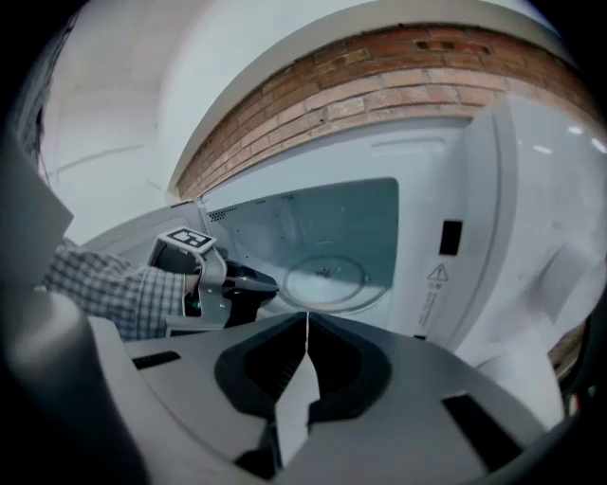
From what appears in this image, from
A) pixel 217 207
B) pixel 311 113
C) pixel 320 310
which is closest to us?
pixel 217 207

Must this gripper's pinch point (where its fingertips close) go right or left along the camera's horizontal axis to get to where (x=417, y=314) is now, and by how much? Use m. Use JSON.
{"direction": "right", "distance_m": 0.093}

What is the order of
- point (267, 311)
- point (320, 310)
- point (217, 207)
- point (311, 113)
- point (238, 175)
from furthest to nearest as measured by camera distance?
point (311, 113) > point (267, 311) > point (320, 310) > point (217, 207) > point (238, 175)

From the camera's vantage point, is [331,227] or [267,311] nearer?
[267,311]

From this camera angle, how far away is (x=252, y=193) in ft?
0.431

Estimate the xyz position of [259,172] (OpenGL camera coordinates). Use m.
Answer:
(-0.040, 0.060, -0.116)

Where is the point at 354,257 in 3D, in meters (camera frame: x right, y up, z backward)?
(0.116, -0.037, -0.332)

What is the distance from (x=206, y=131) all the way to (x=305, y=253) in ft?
2.792

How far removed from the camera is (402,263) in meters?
0.083

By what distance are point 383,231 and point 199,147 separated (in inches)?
45.66

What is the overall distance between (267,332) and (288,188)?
0.098 meters

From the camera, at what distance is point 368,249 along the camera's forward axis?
336 mm

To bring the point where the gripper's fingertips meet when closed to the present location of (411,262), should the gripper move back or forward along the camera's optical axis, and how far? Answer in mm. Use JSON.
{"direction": "back", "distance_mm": 28}

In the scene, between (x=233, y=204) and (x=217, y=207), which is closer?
(x=233, y=204)

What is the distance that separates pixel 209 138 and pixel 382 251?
1.096 m

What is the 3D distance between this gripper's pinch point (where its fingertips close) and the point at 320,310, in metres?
0.131

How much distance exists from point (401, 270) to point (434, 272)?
0.070ft

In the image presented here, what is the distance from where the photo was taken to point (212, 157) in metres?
0.729

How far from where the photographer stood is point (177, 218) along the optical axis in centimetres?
19.1

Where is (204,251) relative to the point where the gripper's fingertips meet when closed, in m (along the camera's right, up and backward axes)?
(-0.116, 0.041, -0.048)

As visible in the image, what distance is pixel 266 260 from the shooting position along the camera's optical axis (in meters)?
0.368

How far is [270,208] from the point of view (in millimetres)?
373

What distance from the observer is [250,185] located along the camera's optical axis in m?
0.128

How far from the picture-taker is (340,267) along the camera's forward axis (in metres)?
0.315

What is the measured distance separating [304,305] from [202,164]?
116.2 centimetres

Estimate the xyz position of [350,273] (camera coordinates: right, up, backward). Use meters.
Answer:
(0.094, -0.066, -0.289)

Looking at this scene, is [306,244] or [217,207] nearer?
[217,207]
